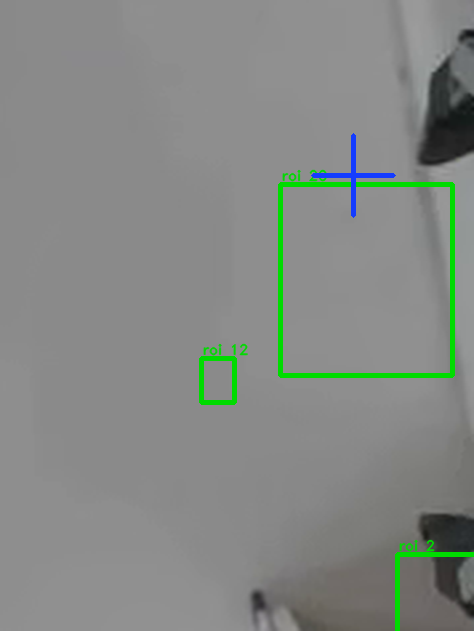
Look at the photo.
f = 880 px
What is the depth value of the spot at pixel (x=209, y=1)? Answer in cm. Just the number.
69.9
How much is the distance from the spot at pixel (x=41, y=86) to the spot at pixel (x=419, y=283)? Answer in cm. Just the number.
34.5
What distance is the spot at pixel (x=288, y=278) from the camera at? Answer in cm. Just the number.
72.9
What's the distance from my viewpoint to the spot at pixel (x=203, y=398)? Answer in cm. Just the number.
72.3
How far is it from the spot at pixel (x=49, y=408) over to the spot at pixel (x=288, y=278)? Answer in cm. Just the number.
22.2
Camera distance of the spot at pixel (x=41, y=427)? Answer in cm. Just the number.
70.3
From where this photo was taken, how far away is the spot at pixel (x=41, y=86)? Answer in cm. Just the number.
68.1
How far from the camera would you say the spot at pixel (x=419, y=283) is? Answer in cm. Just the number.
74.9
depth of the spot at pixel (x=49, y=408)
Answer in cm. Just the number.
70.3
